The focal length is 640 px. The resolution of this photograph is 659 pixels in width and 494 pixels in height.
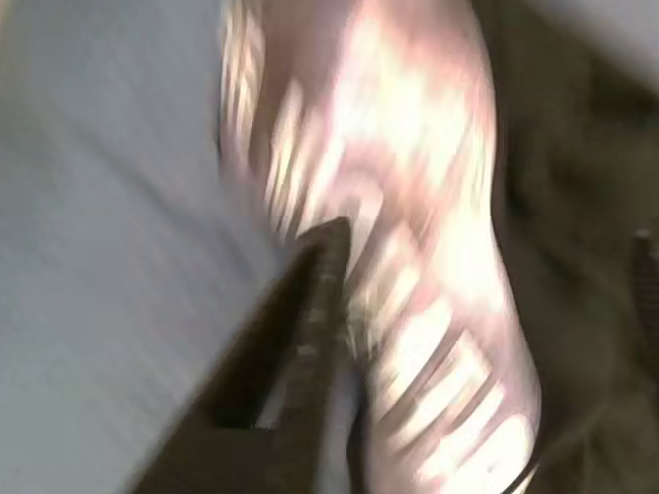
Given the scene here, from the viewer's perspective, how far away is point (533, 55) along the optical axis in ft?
0.89

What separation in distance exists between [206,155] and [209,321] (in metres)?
0.06

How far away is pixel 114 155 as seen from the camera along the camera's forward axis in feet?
0.79

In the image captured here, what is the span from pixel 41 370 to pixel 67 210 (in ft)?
0.18

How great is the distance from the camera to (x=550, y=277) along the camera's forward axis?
0.27 m

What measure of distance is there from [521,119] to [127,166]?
154 mm

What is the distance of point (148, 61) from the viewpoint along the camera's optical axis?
0.790 ft

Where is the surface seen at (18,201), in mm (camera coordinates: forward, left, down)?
(240, 105, -15)

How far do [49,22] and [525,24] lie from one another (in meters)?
0.18

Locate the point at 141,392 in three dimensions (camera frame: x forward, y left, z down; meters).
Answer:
(0.246, 0.067, 0.053)

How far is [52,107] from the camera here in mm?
241

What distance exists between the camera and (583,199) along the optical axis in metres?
0.27

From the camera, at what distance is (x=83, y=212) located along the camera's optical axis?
0.24m

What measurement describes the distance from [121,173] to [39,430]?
9.4 centimetres

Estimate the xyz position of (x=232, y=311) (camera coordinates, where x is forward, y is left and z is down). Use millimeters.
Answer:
(252, 36, 25)

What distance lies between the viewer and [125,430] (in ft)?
0.80

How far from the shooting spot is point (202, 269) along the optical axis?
0.25m

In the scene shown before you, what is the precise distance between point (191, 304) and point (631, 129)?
209mm
